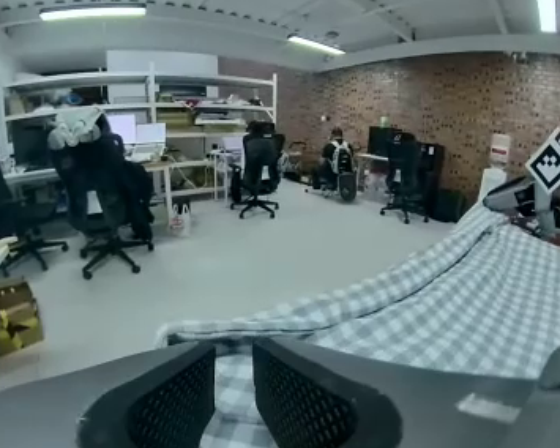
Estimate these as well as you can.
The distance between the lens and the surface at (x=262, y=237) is 2.4 m.
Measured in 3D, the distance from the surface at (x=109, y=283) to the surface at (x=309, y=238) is 1.8 m.
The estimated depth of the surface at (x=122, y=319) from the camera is 1.1 m.
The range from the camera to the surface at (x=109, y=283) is 1.4 m.
